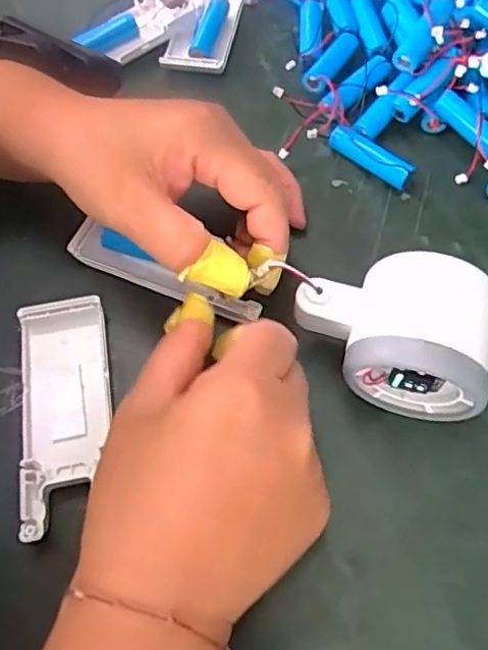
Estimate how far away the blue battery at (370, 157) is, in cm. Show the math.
Edges: (330, 132), (408, 180)
Physical size ≈ 5.0 cm
Apparent size = √((408 - 330)² + (180 - 132)²) = 92 px
Focal length ≈ 640 px
Depth = focal length × physical size / apparent size = 640 × 5.0 / 92 = 34.8 cm
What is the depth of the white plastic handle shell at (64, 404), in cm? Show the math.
Edges: (39, 304), (39, 541)
Physical size ≈ 10.7 cm
Apparent size = 541 - 304 = 237 px
Depth = focal length × physical size / apparent size = 640 × 10.7 / 237 = 28.9 cm
